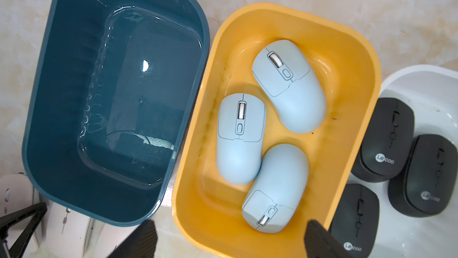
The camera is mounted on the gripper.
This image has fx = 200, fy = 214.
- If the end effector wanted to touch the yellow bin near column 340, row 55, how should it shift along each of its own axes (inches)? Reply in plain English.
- It's 4.6 inches right, 2.2 inches up and 6.3 inches forward.
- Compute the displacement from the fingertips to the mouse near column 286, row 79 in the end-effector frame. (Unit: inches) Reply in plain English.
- That's 2.3 inches right, 1.3 inches up and 5.8 inches forward.
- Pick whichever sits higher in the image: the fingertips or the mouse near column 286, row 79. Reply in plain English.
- The mouse near column 286, row 79 is higher in the image.
